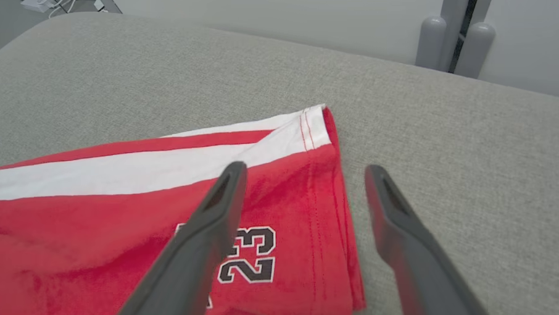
Operator: From where the camera is, is the garment seen at (70, 246) the more distant one compared to point (523, 97)?
A. Yes B. No
Robot: B
Operator: camera to point (167, 63) distance pls
A. 47.9 centimetres B. 33.5 centimetres
Robot: B
Operator: What is the depth value of point (346, 289)?
A. 15.1 centimetres B. 37.4 centimetres C. 23.7 centimetres
Robot: A
Operator: does point (176, 285) sit closer to the lens than point (284, 158) does
A. Yes B. No
Robot: A
Operator: How far into the scene is point (145, 186), counting from the camera?
A. 37.8 centimetres B. 20.8 centimetres
Robot: B
Operator: Distance between the garment seen at (70, 246) and point (346, 289) please
A. 32.6 centimetres B. 16.2 centimetres
Robot: B
